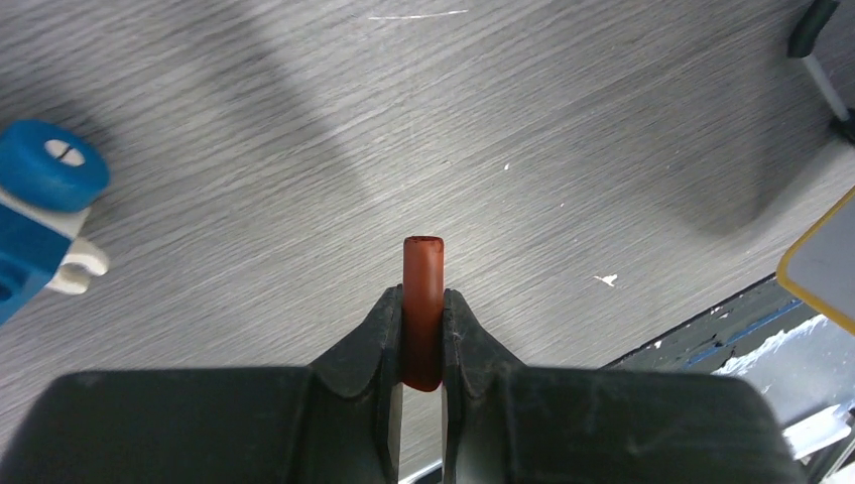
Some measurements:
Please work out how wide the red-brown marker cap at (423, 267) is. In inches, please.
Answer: Approximately 0.4 inches
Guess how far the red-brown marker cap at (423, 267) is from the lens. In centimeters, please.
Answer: Approximately 11.4 centimeters
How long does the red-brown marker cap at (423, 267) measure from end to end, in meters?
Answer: Approximately 0.043 meters
